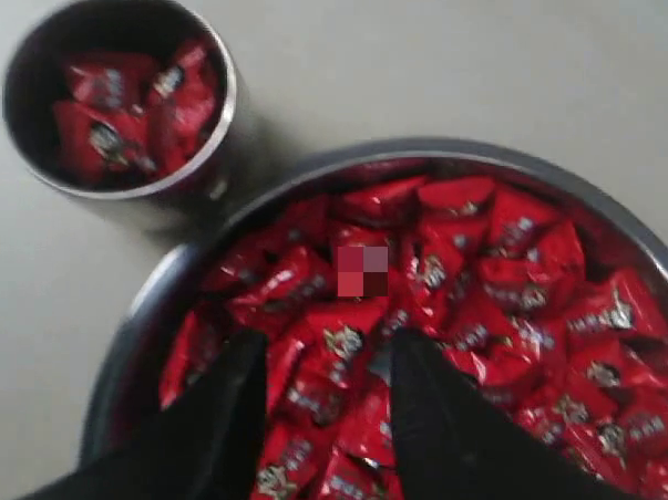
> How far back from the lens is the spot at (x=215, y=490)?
0.071 meters
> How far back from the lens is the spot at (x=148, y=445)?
0.074 meters
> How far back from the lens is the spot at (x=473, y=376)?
0.216 meters
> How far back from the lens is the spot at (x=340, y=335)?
0.204 meters
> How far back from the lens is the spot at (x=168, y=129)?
0.173 meters
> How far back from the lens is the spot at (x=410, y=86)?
0.243 meters
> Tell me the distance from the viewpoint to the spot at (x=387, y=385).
0.228 meters
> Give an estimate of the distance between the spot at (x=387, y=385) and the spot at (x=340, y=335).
0.039 meters
